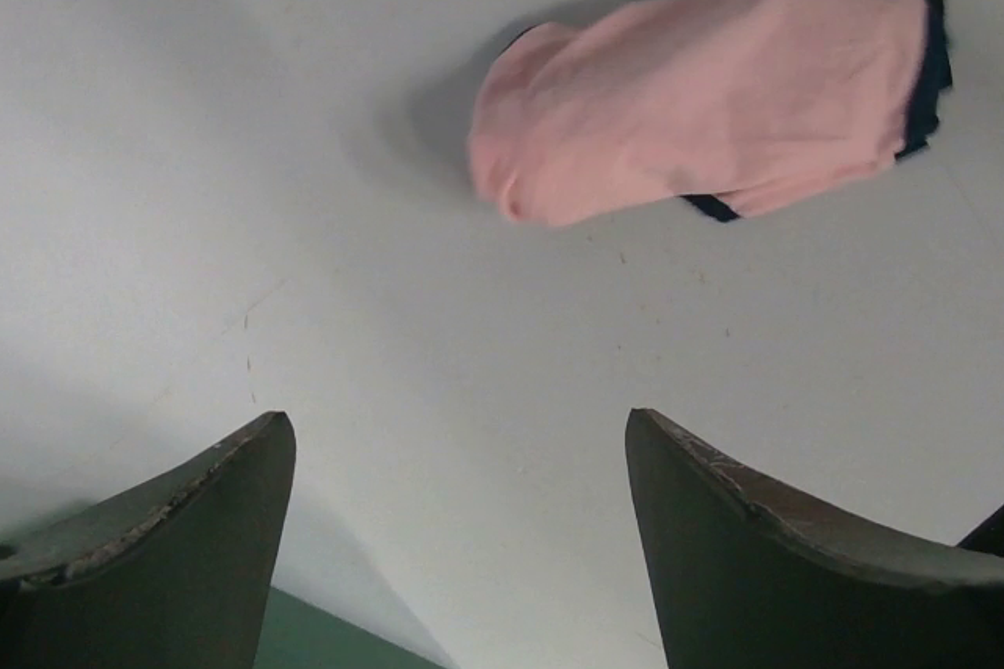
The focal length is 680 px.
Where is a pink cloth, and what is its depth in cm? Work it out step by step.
Position in the image: (730, 93)
Endpoints: (469, 147), (918, 71)
Size in pixels = sqrt((918 - 469)**2 + (147 - 71)**2) = 455 px
Actual size ~ 20.2 cm
Depth = focal length * actual size / size in pixels = 680 * 20.2 / 455 = 30.2 cm
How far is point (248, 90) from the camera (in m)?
0.305
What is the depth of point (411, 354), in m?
0.314
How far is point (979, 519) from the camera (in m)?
0.333
